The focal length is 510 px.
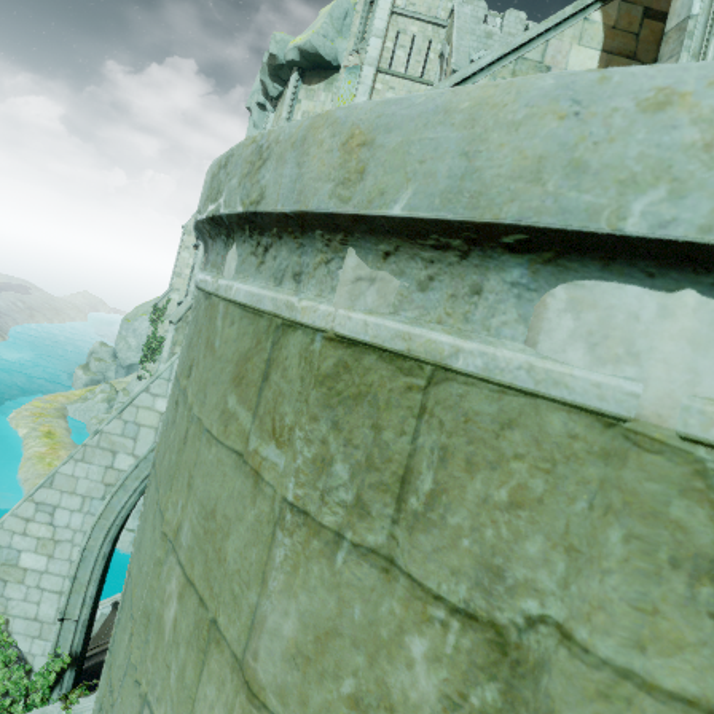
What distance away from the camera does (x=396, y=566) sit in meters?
1.01

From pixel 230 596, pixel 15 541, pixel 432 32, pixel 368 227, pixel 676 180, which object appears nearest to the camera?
pixel 676 180

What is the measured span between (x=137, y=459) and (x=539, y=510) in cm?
968

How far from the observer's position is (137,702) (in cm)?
166

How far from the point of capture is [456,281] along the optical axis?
95 centimetres

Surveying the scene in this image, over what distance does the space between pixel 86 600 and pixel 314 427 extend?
10.7 m

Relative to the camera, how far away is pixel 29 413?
113ft

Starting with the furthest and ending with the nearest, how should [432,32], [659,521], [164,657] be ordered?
[432,32] > [164,657] > [659,521]

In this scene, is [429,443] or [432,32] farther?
[432,32]

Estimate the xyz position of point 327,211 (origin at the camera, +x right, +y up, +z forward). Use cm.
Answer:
(-7, 32, 108)

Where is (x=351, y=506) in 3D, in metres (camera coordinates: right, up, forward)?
(-0.01, -0.29, 1.07)

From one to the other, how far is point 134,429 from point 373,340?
9.38 metres

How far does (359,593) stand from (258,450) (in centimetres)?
42

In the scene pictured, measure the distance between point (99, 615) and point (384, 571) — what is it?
60.3 feet

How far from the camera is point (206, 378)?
163 centimetres

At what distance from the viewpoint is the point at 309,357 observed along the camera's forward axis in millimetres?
1216

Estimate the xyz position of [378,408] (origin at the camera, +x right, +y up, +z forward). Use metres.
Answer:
(0.04, -0.10, 1.06)

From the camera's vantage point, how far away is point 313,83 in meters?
33.4

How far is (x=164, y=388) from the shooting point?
934 cm

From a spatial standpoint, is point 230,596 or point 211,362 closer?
point 230,596

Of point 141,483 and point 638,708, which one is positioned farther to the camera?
point 141,483

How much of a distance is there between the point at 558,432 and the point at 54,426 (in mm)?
38640

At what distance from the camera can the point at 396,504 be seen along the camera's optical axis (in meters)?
1.02
